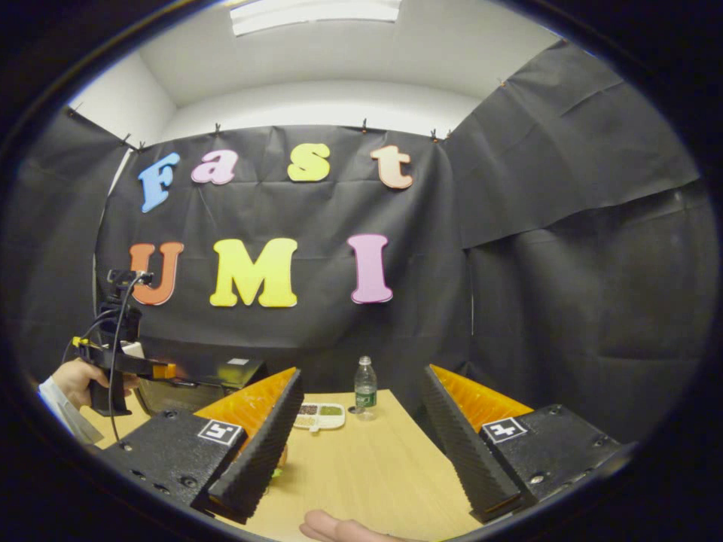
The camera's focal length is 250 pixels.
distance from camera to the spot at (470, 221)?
The range from the camera to the spot at (470, 221) is 98.4 centimeters.
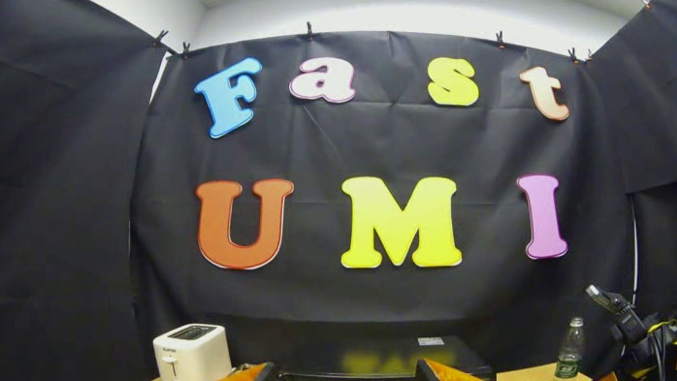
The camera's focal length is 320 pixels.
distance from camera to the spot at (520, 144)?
The range from the camera to the spot at (520, 144) is 84.5 centimeters.
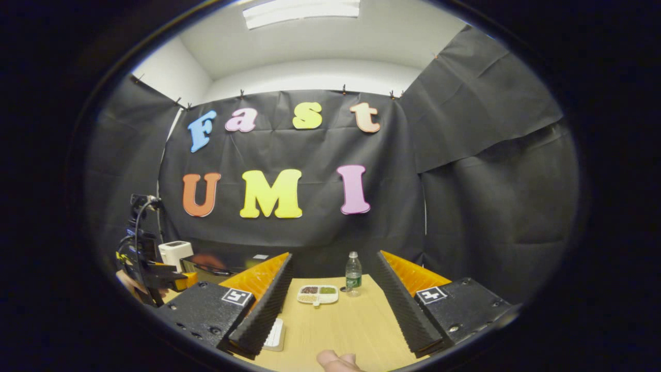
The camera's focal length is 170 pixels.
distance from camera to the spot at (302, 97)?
The range from the camera to the spot at (302, 97) is 106.4 centimeters.
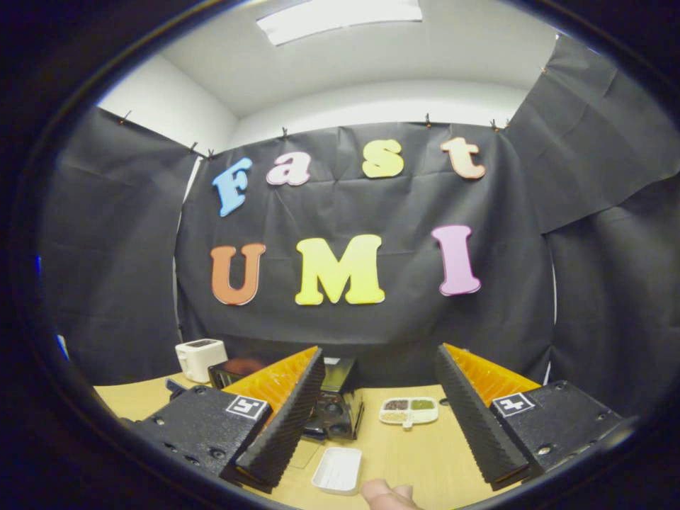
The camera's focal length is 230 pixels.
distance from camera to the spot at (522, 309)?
The range from the camera to the spot at (522, 309) is 66.9 centimeters.
